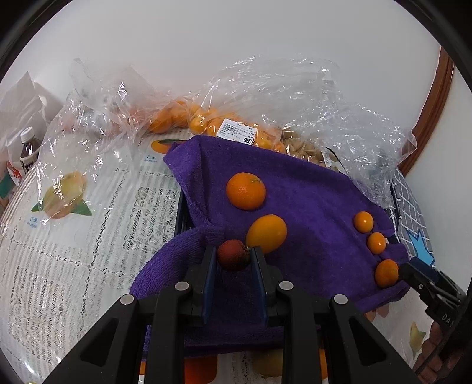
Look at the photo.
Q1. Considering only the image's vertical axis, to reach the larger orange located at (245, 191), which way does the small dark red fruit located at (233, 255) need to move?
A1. up

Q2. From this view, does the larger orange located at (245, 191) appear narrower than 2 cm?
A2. no

